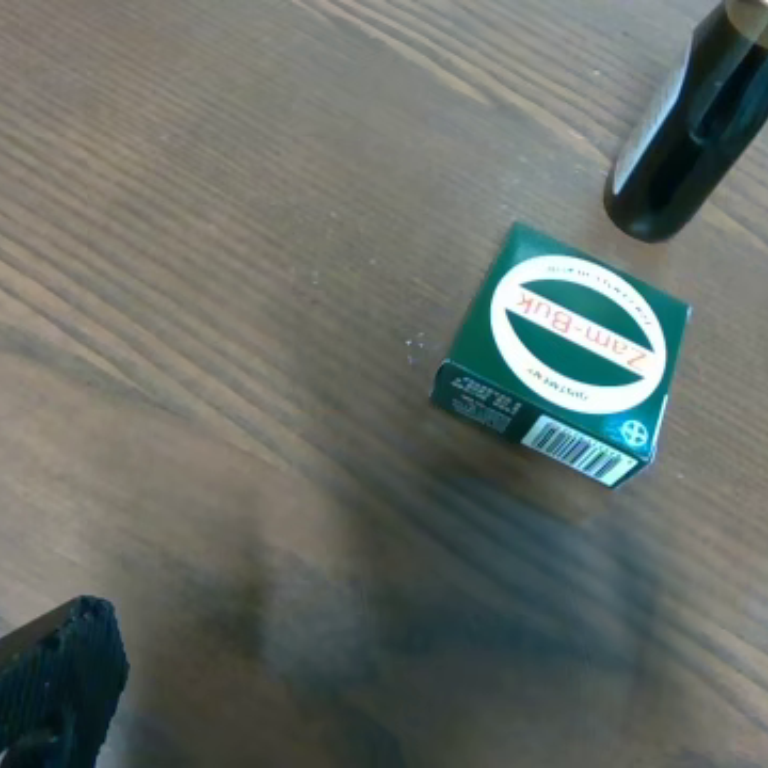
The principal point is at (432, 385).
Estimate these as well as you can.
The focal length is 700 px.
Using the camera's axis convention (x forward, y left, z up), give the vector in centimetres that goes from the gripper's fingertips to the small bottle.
[12.5, -8.8, 12.0]

